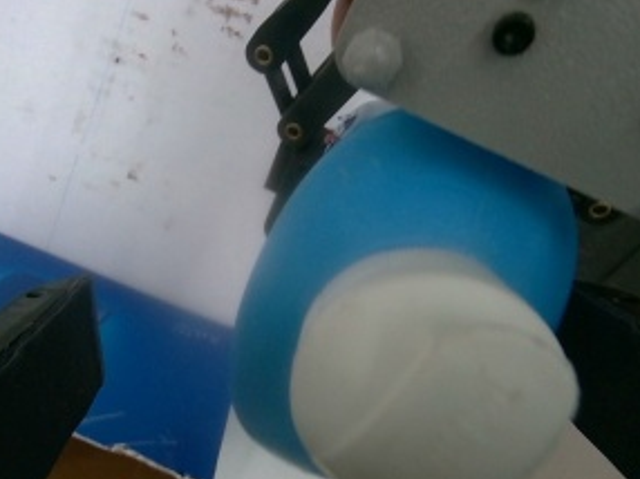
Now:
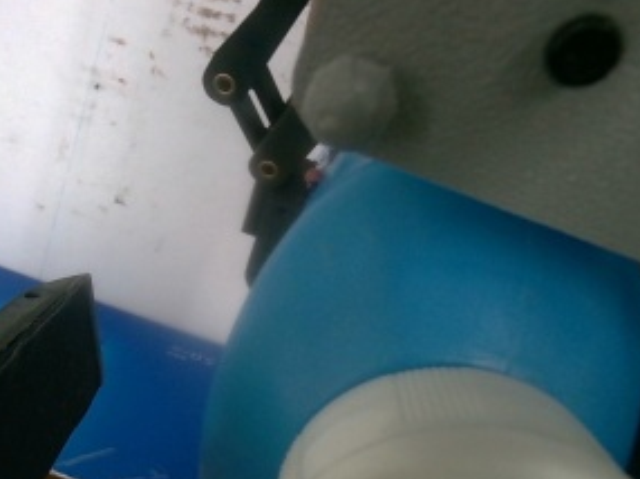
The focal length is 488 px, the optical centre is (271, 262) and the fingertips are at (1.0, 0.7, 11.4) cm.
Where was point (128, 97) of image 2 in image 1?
[148, 73]
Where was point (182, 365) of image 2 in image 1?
[187, 342]
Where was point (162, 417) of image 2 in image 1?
[169, 387]
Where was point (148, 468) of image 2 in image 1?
[157, 433]
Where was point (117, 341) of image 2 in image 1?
[124, 314]
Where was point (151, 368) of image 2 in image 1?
[157, 341]
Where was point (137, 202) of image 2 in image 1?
[149, 178]
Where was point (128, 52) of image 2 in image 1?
[150, 28]
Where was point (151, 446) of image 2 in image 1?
[159, 413]
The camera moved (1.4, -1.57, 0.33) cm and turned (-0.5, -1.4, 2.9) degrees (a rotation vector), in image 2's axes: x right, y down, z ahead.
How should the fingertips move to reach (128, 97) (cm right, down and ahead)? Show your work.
Same point in image 1: (148, 73)
Lens distortion: small
Without the rotation = (148, 73) rotated by (0.5, 1.4, -2.9) degrees = (151, 75)
Shift in x = 151 - 128 = 23 px
Pixels from centre = 151 - 271 = -120 px
Depth = (focal length · move right - pixels from centre · move ahead) / shift = (488 · 1.4 - (-120) · 0.33) / 23 = (683.2 - (-39.6)) / 23 = 722.8 / 23 = 31.4 cm
Right of the camera = (x - centre x) · depth / focal length = (128 - 271) · 31.4 / 488 = -9.2 cm
Down from the camera = (y - centre y) · depth / focal length = (97 - 262) · 31.4 / 488 = -10.6 cm
From the fingertips = (right, down, depth) - fingertips = (-9.2, -10.6, 31.4) - (1.0, 0.7, 11.4) = (-10.2, -11.3, 20.0) cm
Would the fingertips close on that exact spot? no
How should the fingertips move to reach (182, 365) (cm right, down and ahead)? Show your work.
Same point in image 1: (187, 342)
Lens distortion: small
Without the rotation = (187, 342) rotated by (0.5, 1.4, -2.9) degrees = (203, 341)
Shift in y = 341 - 365 = -24 px
Pixels from centre = 341 - 262 = 79 px
Depth = (focal length · move down - pixels from centre · move ahead) / shift = (488 · (-1.57) - 79 · 0.33) / (-24) = (-766.16 - 26.07) / (-24) = -792.23 / (-24) = 33.0 cm
Right of the camera = (x - centre x) · depth / focal length = (182 - 271) · 33.0 / 488 = -6.0 cm
Down from the camera = (y - centre y) · depth / focal length = (365 - 262) · 33.0 / 488 = 7.0 cm
From the fingertips = (right, down, depth) - fingertips = (-6.0, 7.0, 33.0) - (1.0, 0.7, 11.4) = (-7.0, 6.3, 21.6) cm
Would the fingertips close on that exact spot? no
